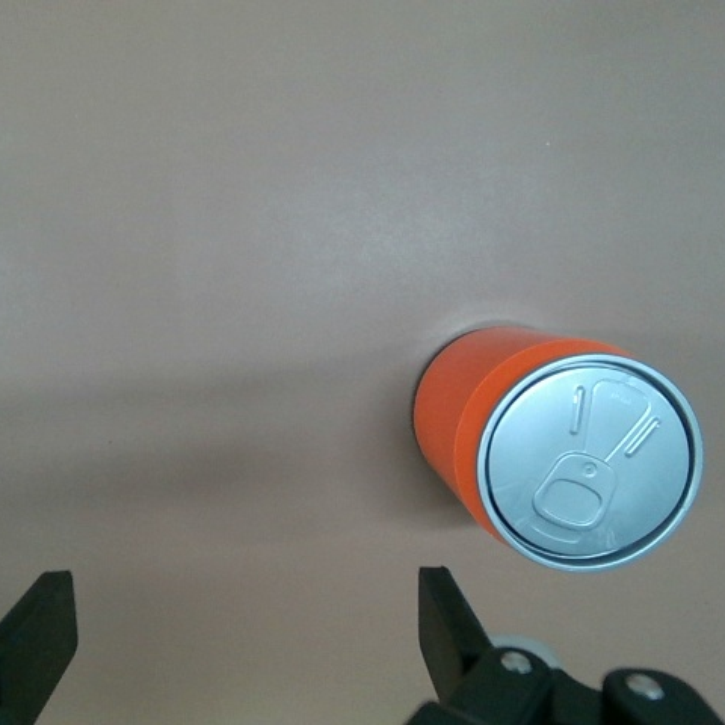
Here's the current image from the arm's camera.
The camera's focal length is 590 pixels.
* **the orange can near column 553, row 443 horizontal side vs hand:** Right
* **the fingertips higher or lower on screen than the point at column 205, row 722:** Higher
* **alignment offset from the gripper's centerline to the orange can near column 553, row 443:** 21.0 cm right and 2.9 cm down
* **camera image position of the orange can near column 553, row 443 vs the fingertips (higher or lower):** Higher
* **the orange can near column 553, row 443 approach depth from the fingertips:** 26.2 cm
